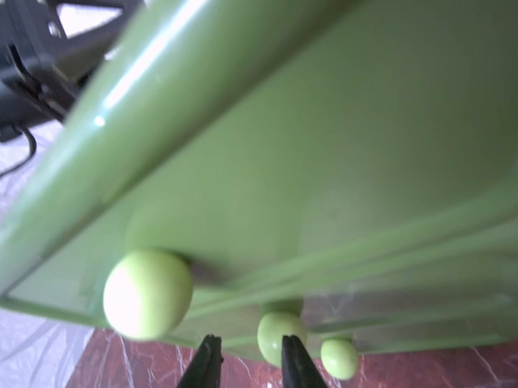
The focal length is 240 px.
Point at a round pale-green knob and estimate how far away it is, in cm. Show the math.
Position in the image: (135, 319)
Edges: (105, 284), (189, 305)
Size in pixels = √((189 - 105)² + (305 - 284)²) = 87 px
Physical size ≈ 2.2 cm
Depth = focal length · physical size / size in pixels = 240 · 2.2 / 87 = 6.1 cm
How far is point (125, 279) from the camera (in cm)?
5.8
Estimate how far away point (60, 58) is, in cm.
15.0
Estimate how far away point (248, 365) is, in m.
0.243
